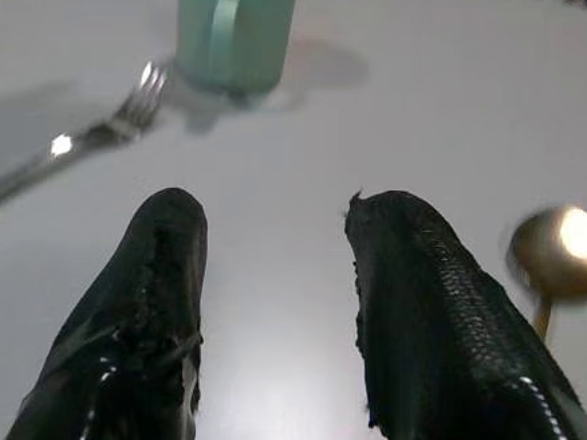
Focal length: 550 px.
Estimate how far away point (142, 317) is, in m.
0.064
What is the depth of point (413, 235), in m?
0.075
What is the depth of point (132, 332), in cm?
6.2
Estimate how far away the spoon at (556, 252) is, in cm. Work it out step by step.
Physical size: about 5.1 cm
Edges: (540, 210), (576, 304)
Size in pixels = sqrt((576 - 540)^2 + (304 - 210)^2) = 101 px
Distance = focal length * physical size / size in pixels = 550 * 5.1 / 101 = 27.8 cm
